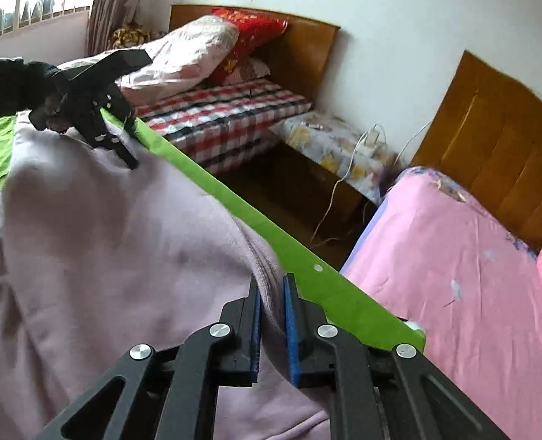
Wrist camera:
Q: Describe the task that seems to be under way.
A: Two grippers seem to be lifting or folding a piece of cloth.
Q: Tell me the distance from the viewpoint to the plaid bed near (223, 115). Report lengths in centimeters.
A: 91.1 cm
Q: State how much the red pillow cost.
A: Can't tell from the photo.
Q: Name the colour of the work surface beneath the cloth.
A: The work surface is bright green.
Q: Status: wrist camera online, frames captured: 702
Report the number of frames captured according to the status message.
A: The status message reports 702 frames captured.
